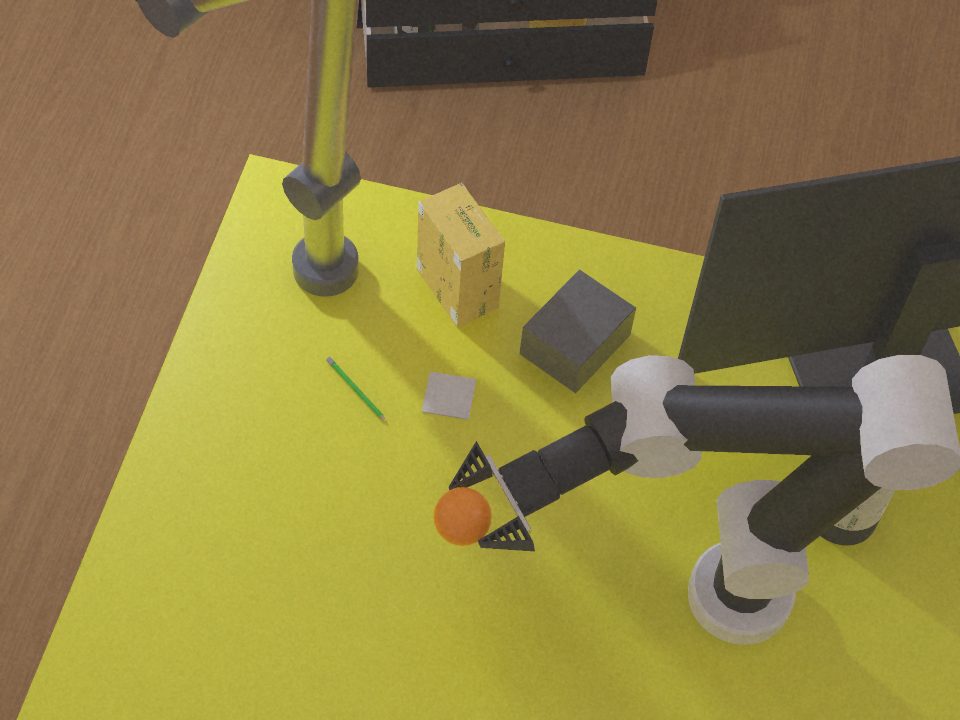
Compute the depth of the tile at 449,395 in camera coordinates. (in metres) No need to be exact. Just the number.
2.2
How far does the box at 459,254 sit from the monitor at 833,275, in metres? No need to be exact. Just the number.
0.5
How far into the scene is point 340,79, counting from the camera, in metres? No need to be exact. Just the number.
1.9
